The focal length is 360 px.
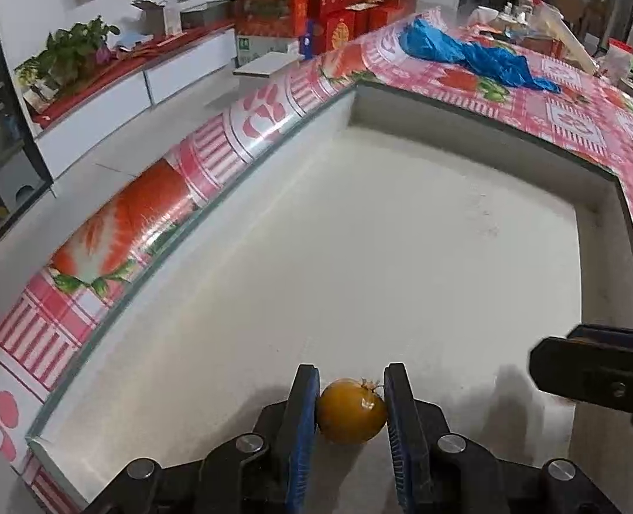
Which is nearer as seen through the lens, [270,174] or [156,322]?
[156,322]

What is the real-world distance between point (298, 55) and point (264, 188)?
57.76 inches

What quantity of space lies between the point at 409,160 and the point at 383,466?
0.623 feet

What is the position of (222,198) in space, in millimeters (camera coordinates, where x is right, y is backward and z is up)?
(-43, -162, 27)

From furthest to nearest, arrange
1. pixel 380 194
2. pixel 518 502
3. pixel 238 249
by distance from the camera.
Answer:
pixel 380 194
pixel 238 249
pixel 518 502

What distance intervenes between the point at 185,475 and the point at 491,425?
0.113m

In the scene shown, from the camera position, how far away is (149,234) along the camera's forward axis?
0.173 metres

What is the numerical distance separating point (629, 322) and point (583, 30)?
17.267 ft

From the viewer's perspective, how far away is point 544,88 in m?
0.381

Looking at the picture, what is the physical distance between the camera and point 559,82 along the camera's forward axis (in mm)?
421

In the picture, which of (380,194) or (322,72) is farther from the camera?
(322,72)

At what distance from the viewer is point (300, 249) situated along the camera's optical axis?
7.11 inches

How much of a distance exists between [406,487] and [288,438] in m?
0.031

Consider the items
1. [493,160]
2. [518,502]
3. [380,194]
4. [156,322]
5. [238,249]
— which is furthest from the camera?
[493,160]

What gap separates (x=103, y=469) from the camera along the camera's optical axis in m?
0.108

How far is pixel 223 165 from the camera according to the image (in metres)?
0.211

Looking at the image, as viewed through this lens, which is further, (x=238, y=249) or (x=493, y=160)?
(x=493, y=160)

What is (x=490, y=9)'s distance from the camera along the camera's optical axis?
98.4 cm

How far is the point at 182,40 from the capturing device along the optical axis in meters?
1.342

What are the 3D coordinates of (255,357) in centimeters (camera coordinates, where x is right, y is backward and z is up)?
(-2.6, -14.2, -4.1)

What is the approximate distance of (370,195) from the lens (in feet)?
0.682

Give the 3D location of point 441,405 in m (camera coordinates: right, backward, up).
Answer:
(0.048, -0.127, -0.058)
